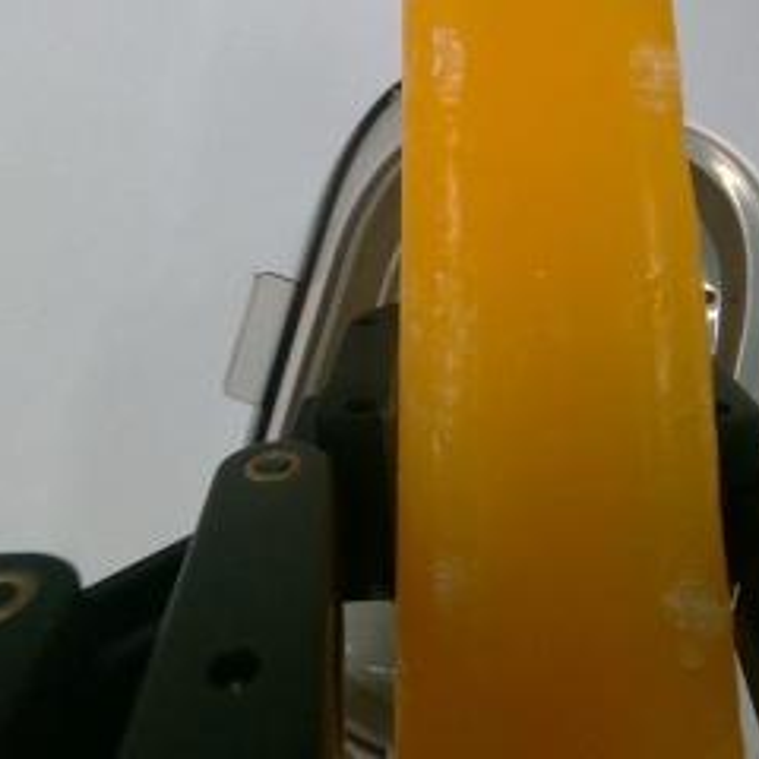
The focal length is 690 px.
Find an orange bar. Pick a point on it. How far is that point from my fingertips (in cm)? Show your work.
Where the fingertips would meet: at (495, 350), depth ≈ 10.8 cm
Orange bar: at (570, 656), depth ≈ 6.9 cm
Forward = object depth − fingertip depth = 6.9 − 10.8 = -3.9 cm
Right of the fingertips ≈ 0.6 cm
Down from the fingertips ≈ 3.3 cm
Distance = √(forward² + right² + down²) = √((-3.9)² + 0.6² + 3.3²) = 5.1 cm
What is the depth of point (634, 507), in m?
0.071
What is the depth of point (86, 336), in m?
0.171
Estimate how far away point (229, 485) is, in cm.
7.4
